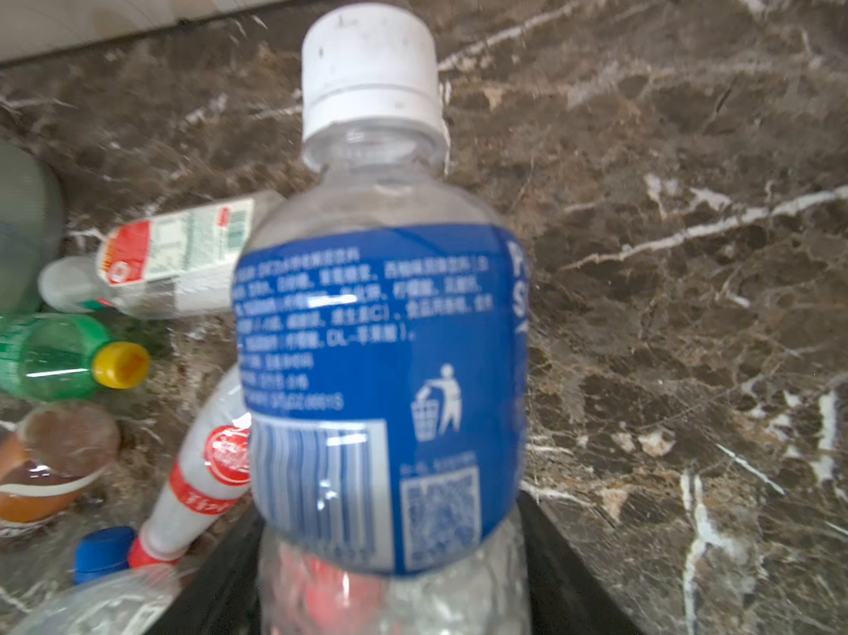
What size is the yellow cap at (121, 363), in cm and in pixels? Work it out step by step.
Real size ≈ 3.0 cm
Edges: (121, 342), (121, 388)
Size in the image = 388 − 342 = 46 px
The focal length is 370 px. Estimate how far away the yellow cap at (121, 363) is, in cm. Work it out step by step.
Distance = focal length × real size ÷ size in the image = 370 × 3.0 ÷ 46 = 24.1 cm
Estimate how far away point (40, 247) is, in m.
0.334
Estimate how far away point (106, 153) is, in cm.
36.4
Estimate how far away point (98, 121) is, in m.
0.379
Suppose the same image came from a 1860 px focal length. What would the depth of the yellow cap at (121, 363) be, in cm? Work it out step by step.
Distance = focal length × real size ÷ size in the image = 1860 × 3.0 ÷ 46 = 121.3 cm
